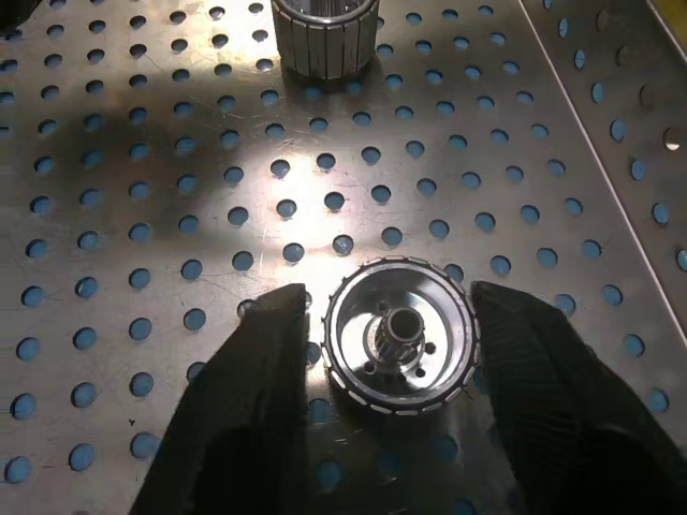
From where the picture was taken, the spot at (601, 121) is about 0.15 m away.
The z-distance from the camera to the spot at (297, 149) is 0.14 m.
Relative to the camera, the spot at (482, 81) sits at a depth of 0.15 m.
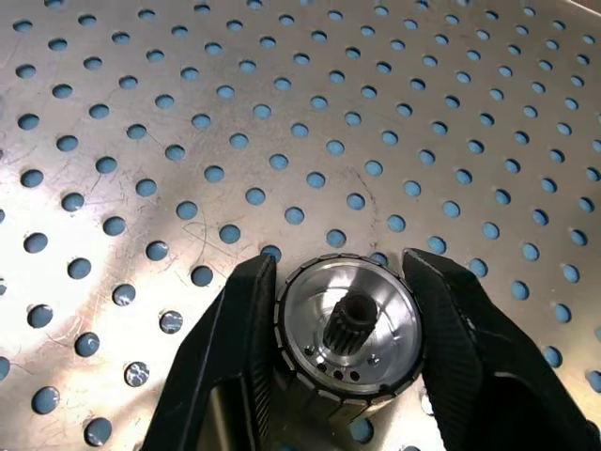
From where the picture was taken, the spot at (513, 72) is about 0.16 m away.
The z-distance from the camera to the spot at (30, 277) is 0.10 m.
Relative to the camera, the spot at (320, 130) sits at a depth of 0.14 m.
